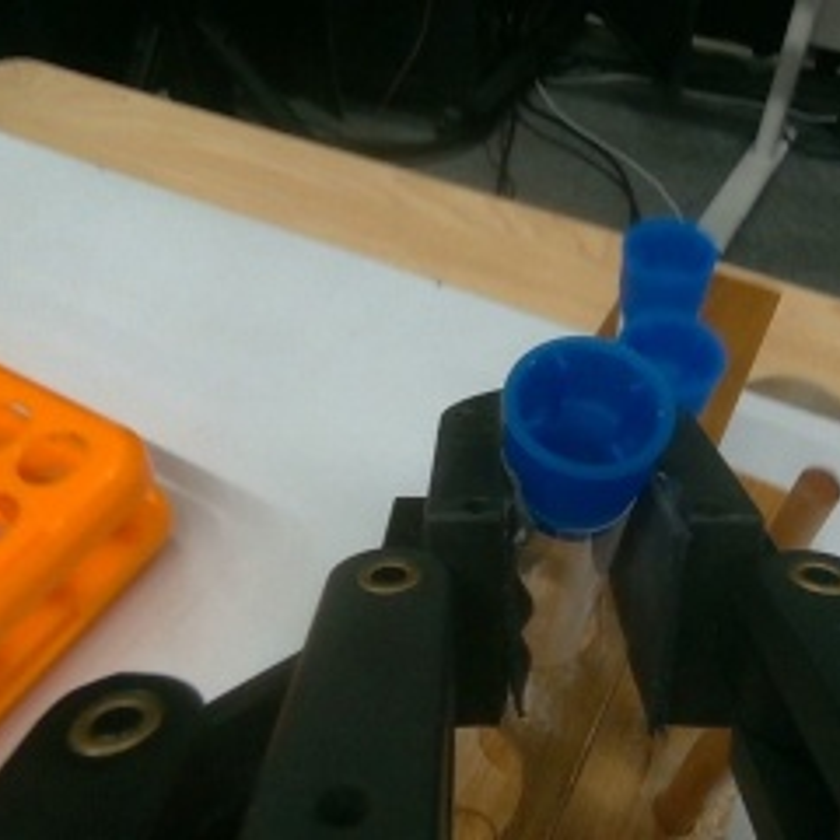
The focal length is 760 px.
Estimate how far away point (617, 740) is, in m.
0.183
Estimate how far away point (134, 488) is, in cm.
20.0
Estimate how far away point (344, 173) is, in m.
0.419
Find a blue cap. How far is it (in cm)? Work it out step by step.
Position in the image: (586, 393)
Endpoints: (589, 337), (589, 533)
Size in the image = 533 − 337 = 196 px
Actual size ≈ 2.2 cm
Distance = focal length × actual size ÷ size in the image = 760 × 2.2 ÷ 196 = 8.5 cm
